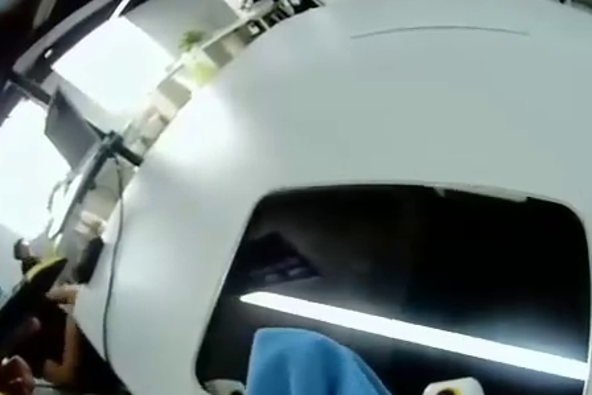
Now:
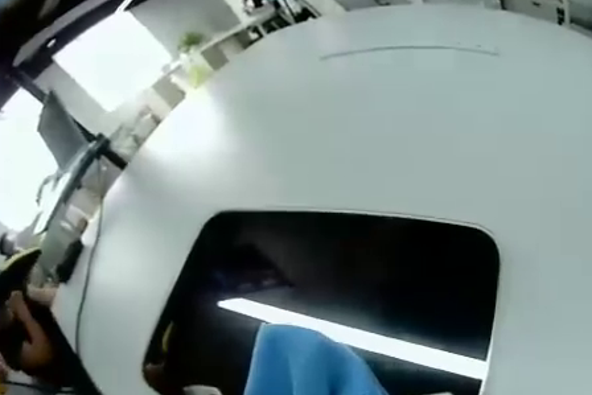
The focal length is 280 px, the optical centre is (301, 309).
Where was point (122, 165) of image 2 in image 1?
[137, 163]
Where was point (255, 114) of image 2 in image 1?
[283, 94]
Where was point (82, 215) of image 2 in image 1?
[96, 219]
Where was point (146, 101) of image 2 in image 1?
[151, 102]
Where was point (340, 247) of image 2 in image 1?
[417, 224]
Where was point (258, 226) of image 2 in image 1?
[314, 205]
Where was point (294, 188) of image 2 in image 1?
[347, 163]
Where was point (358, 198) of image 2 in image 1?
[425, 172]
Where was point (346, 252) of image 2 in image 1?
[426, 229]
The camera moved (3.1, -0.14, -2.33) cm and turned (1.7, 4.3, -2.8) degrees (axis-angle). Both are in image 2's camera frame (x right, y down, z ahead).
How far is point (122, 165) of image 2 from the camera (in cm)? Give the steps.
Match in image 1: (137, 163)
Lens distortion: too large to triangulate
Depth by eye ≈ 70.6 cm
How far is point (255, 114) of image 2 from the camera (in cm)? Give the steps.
Match in image 1: (283, 94)
Lens distortion: too large to triangulate
Depth by eye ≈ 30.8 cm
